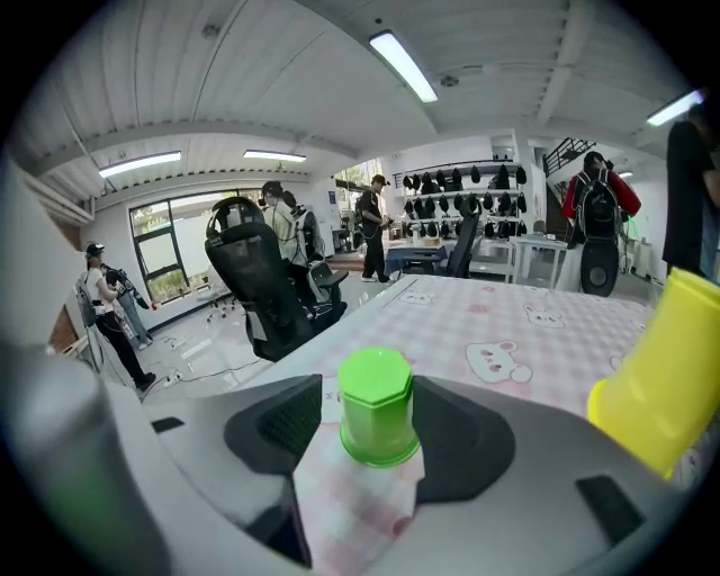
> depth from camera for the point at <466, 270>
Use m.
1.18 m, roughly.
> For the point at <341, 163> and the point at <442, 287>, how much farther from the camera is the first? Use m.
3.26 m farther.
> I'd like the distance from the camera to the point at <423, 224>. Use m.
Close to 2.76 m.
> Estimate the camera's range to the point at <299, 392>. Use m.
That's 0.08 m.
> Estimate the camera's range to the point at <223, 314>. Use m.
It's about 2.40 m away.
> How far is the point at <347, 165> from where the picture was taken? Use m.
Close to 3.66 m.
